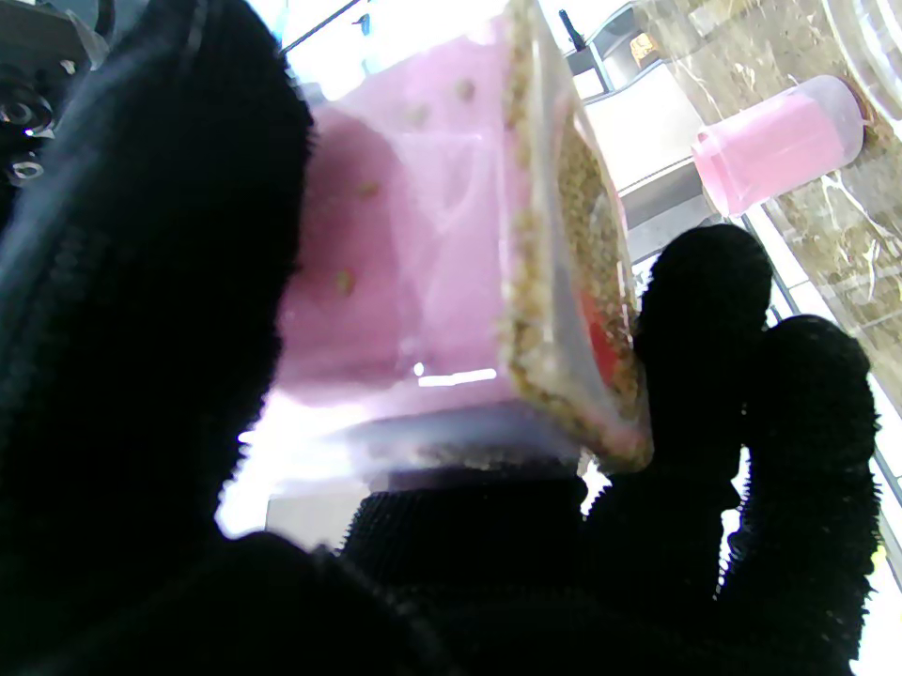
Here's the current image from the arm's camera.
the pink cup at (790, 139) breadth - 5.7 cm.
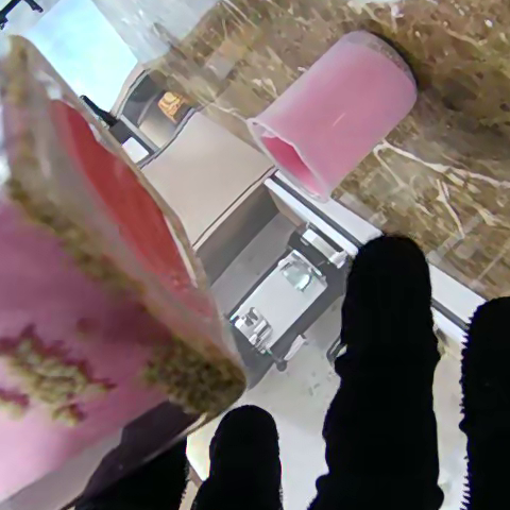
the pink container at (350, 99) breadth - 5.5 cm.
